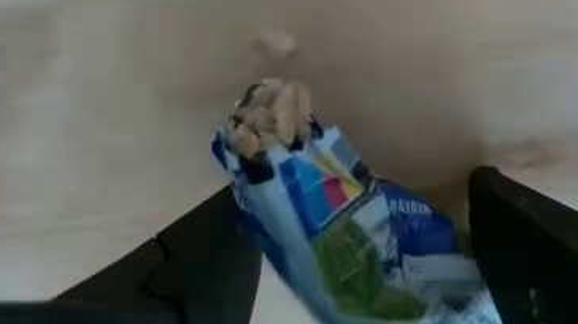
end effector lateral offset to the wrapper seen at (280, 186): 1.6 cm to the left.
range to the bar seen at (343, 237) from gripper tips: 2.6 cm.
